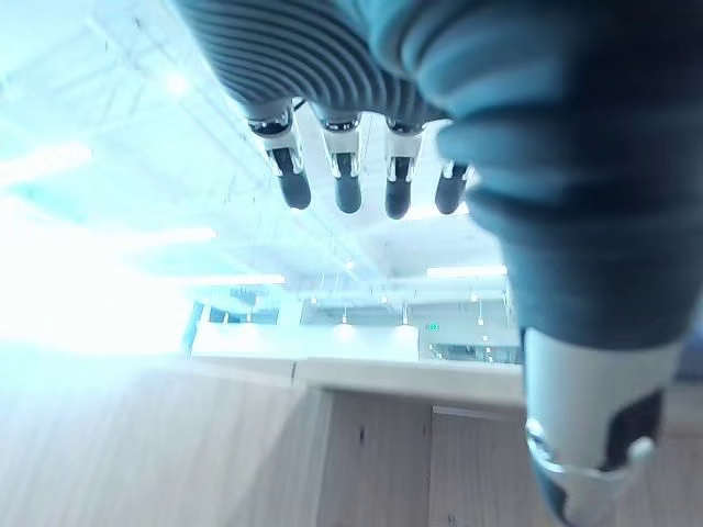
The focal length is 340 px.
> how far is it the surface at <241, 25> to the surface at <488, 469>
50.4cm
> I'd like the distance from the camera to the surface at <241, 25>.
7.5cm
> What depth would a depth sensor at the camera report for the surface at <488, 469>?
43.9cm
